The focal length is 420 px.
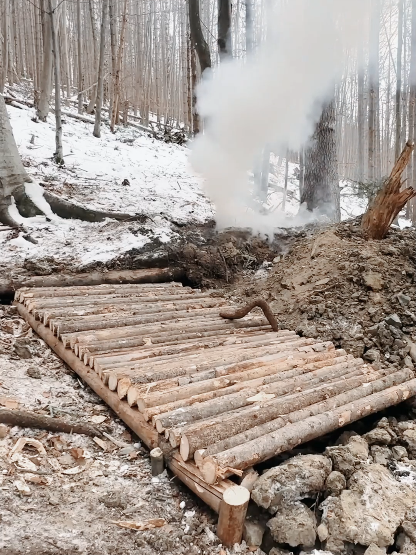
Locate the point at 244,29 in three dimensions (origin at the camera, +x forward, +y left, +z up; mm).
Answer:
(21625, -1849, 12744)

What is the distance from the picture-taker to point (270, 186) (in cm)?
1675

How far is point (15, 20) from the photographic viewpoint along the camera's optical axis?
1666 cm

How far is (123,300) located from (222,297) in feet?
4.86

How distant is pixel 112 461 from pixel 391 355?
3.07 meters

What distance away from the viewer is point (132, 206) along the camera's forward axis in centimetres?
812

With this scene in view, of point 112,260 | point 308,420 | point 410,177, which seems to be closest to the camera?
point 308,420

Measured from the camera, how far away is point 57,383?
3732mm

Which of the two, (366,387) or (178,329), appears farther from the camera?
(178,329)

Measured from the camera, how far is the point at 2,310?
515cm

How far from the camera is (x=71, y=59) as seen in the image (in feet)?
69.1

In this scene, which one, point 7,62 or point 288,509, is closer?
point 288,509

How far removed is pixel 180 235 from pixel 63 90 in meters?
14.6

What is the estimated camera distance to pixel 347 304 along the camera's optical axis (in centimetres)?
527

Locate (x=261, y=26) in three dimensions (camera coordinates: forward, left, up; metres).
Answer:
(15.02, -1.90, 8.96)

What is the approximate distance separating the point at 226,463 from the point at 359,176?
61.2ft

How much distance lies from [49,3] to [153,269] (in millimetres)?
6275

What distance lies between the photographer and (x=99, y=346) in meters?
3.96

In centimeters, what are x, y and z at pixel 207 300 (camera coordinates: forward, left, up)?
(582, 1, -31)

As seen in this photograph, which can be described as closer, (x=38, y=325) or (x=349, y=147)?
(x=38, y=325)

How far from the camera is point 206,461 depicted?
96.6 inches

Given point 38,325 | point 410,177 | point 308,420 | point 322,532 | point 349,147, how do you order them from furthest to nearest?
point 349,147
point 410,177
point 38,325
point 308,420
point 322,532

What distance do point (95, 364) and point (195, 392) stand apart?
968 millimetres
